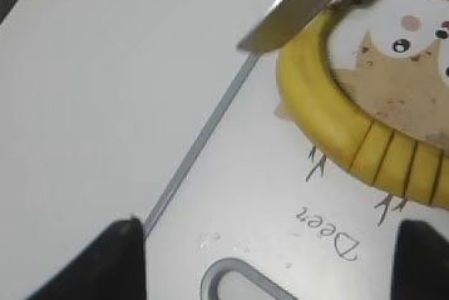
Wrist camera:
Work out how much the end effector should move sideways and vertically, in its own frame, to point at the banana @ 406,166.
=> 8.4 centimeters to the right, 8.8 centimeters down.
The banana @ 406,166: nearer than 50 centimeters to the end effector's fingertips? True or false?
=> True.
